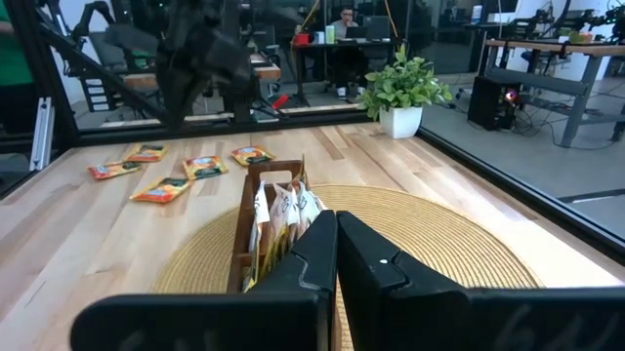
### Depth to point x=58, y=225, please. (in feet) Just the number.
1.3

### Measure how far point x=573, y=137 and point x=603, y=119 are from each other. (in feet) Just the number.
0.8

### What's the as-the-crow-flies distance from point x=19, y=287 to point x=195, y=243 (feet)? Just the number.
0.5

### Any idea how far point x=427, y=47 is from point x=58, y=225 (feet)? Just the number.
13.5

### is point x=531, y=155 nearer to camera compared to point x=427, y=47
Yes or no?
Yes

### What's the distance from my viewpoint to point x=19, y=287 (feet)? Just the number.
1.0

